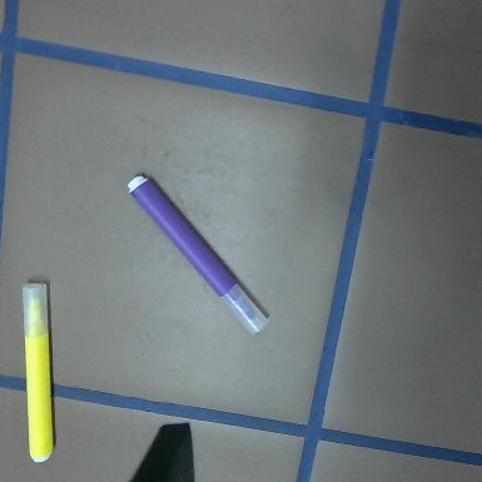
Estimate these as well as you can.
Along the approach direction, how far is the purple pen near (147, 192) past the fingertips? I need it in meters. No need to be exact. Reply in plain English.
Along the gripper's pointing direction, the purple pen near (147, 192) lies ahead of the fingertips by 0.23 meters.
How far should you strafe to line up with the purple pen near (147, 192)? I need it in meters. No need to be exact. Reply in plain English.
To line the gripper up with the purple pen near (147, 192), it needs to move 0.13 meters left.
